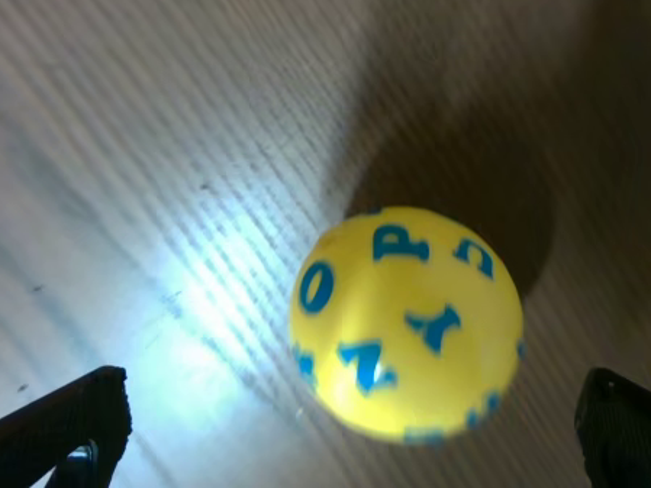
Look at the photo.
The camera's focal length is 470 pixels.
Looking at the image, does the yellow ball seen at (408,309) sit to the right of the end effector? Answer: Yes.
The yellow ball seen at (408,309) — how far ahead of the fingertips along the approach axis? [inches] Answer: 0.8 inches.
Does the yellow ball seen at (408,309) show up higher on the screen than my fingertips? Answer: Yes.
